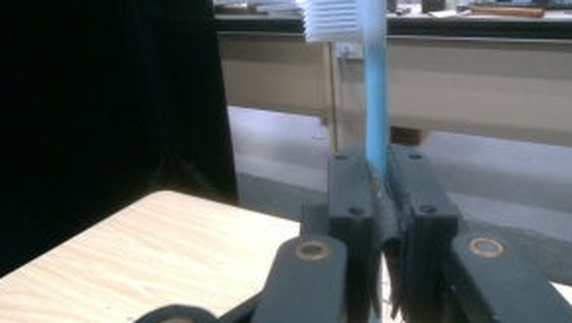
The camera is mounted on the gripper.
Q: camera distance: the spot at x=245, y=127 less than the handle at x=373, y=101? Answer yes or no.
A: no
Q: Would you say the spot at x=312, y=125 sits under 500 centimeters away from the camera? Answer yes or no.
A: yes
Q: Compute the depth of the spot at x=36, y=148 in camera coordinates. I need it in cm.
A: approx. 126.9 centimeters
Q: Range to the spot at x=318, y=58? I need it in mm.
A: approx. 1715 millimeters
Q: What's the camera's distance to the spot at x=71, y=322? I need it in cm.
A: approx. 43.3 centimeters
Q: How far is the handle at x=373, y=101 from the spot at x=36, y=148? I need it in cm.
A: approx. 137.0 centimeters
